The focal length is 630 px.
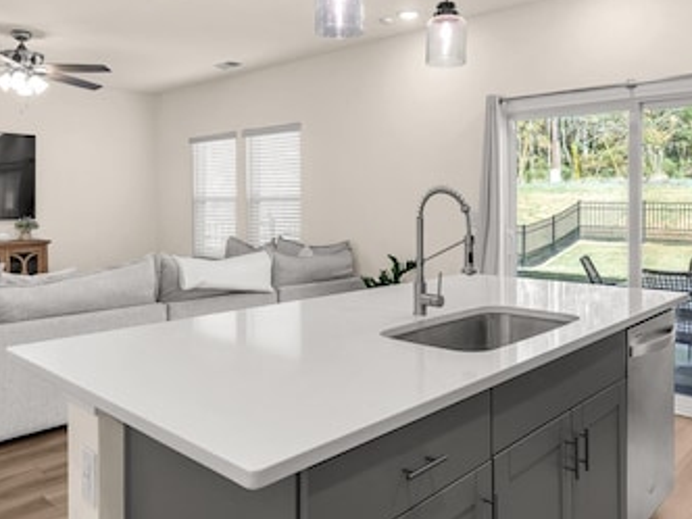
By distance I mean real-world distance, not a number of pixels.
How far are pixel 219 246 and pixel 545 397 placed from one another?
584cm

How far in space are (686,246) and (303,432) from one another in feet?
11.4

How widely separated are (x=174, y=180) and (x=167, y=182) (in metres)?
0.16

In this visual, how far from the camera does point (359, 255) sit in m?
5.60

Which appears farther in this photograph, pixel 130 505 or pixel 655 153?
pixel 655 153

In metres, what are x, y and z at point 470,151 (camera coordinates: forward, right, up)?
(4.73, 0.94, 0.83)

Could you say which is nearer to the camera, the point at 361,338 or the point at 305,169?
the point at 361,338

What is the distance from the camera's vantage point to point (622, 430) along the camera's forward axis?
7.28 ft

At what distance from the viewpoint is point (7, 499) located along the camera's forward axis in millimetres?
2873

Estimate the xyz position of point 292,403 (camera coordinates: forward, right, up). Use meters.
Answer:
(1.31, -0.11, -0.28)

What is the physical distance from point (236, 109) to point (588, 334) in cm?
555

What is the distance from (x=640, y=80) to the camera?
12.6ft

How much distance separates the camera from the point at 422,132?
5.03 meters

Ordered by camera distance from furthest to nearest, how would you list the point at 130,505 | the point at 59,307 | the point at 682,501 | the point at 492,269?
1. the point at 492,269
2. the point at 59,307
3. the point at 682,501
4. the point at 130,505

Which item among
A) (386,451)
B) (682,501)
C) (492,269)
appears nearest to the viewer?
(386,451)

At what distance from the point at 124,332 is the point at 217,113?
5.44 metres

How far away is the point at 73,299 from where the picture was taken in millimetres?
3573

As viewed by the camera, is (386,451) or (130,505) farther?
(130,505)

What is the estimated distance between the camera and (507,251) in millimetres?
4664

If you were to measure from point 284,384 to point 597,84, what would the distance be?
3.43m

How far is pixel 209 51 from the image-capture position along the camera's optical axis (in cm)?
565

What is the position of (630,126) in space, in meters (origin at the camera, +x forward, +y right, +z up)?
(3.98, 1.82, 0.86)

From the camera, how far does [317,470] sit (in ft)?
3.76
